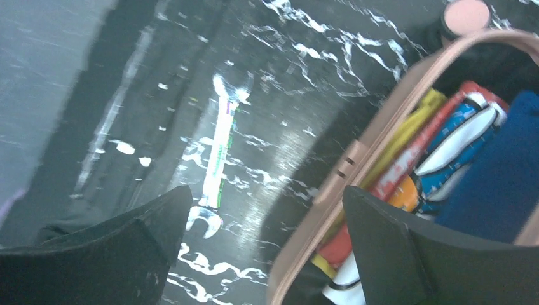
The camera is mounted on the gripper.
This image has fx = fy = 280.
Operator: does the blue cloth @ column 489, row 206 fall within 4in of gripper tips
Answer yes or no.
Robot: no
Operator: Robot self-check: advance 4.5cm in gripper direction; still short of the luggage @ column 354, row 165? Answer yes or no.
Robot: yes
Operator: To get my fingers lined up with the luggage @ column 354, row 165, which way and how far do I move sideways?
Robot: That's 88mm right.
